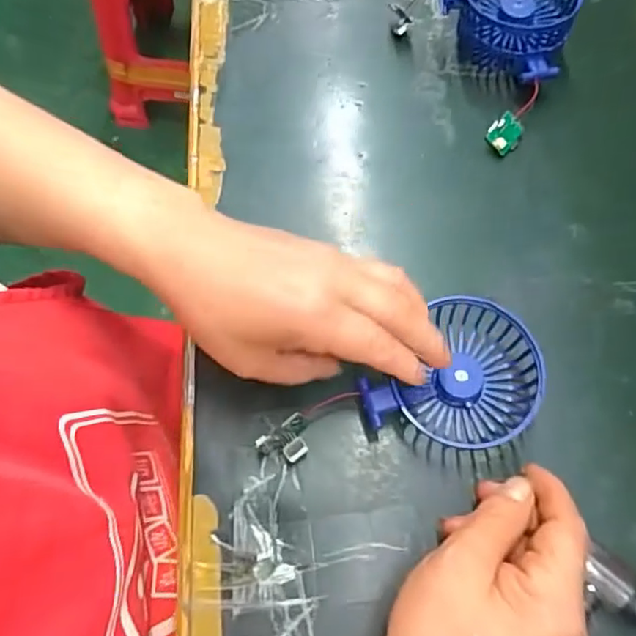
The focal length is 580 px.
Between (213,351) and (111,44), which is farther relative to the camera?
(111,44)

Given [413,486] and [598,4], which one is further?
[598,4]

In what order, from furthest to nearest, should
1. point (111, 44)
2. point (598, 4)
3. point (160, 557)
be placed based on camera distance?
point (111, 44)
point (598, 4)
point (160, 557)

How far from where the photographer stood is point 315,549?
0.33 meters

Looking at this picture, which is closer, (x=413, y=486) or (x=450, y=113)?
(x=413, y=486)

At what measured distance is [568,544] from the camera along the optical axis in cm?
26.6

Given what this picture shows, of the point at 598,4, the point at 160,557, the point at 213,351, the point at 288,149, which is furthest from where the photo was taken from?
the point at 598,4

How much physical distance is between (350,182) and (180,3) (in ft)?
3.92

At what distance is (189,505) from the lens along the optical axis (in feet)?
1.13

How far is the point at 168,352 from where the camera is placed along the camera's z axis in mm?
434

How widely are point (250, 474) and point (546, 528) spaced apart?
164 millimetres

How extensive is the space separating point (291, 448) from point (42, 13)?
1.64 metres

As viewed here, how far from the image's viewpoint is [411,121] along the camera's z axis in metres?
0.44

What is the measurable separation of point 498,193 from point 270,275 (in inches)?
8.33

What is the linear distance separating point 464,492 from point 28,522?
22.5 cm

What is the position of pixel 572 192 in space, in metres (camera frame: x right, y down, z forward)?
(0.187, -0.092, 0.410)

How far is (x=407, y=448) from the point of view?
13.93 inches

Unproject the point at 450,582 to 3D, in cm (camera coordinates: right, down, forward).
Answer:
(6.0, 11.8, 26.7)

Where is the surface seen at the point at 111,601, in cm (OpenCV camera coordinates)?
(-8.6, 11.8, 26.0)

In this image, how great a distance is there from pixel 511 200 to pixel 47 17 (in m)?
1.58

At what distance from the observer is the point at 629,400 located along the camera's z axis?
35.4 centimetres

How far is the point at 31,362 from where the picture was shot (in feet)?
0.91

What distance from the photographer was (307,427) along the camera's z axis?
1.174ft
